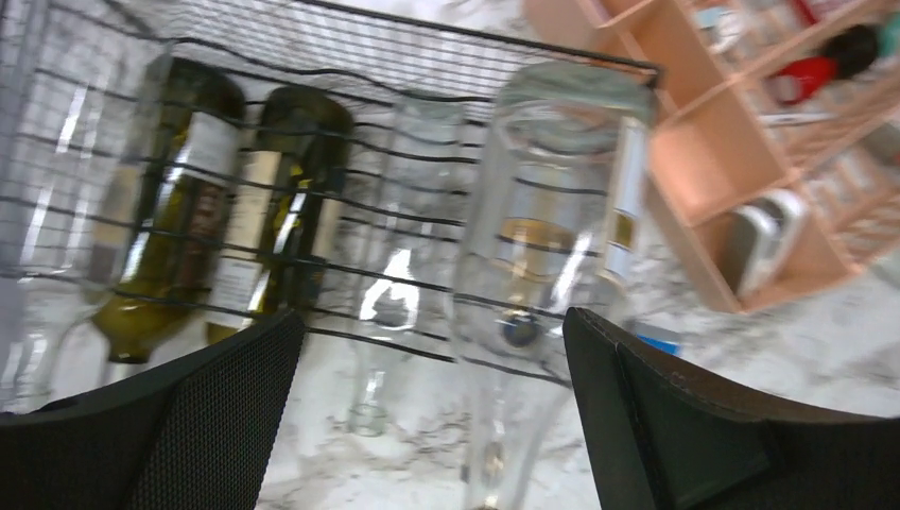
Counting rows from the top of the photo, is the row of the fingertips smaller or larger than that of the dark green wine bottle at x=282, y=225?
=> Larger.
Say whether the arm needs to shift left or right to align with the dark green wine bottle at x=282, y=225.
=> Left.
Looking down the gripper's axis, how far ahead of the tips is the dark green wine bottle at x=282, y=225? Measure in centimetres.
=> 14.3 centimetres.
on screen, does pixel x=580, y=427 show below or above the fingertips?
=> Below.
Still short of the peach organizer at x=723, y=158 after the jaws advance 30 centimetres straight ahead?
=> No.
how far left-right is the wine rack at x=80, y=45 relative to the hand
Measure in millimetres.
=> Left 241 millimetres.
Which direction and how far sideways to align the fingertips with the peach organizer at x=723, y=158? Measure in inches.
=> Right 8.9 inches.
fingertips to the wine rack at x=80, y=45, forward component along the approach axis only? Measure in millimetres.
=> 225 millimetres.
